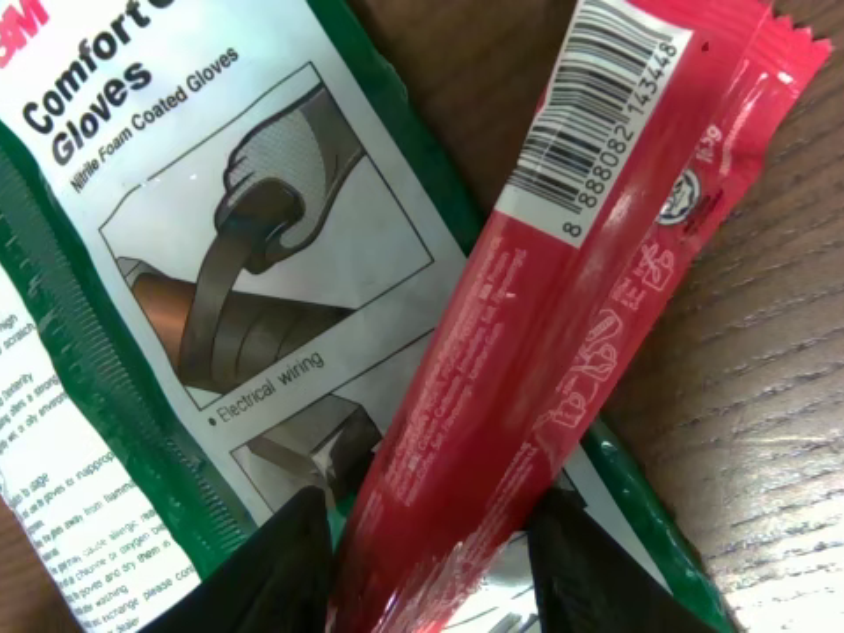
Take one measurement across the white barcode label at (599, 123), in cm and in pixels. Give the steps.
Physical size ≈ 1.2 cm
Edge pixels: (546, 98), (635, 140)
Size in pixels = √((635 − 546)² + (140 − 98)²) = 98 px
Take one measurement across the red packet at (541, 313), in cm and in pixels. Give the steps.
Physical size ≈ 2.3 cm
Edge pixels: (463, 279), (619, 348)
Size in pixels = √((619 − 463)² + (348 − 279)²) = 171 px
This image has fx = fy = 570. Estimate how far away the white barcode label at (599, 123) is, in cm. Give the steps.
Distance from the camera = focal length × physical size / size in pixels = 570 × 1.2 / 98 = 7.0 cm
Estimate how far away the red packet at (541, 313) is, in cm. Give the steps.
Distance from the camera = focal length × physical size / size in pixels = 570 × 2.3 / 171 = 7.7 cm
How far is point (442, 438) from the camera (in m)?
0.078
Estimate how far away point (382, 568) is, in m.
0.083
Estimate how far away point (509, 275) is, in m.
0.073
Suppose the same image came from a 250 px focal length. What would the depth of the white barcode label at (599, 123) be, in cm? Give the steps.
Distance from the camera = focal length × physical size / size in pixels = 250 × 1.2 / 98 = 3.1 cm
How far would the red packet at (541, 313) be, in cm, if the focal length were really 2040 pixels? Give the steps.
Distance from the camera = focal length × physical size / size in pixels = 2040 × 2.3 / 171 = 27.4 cm
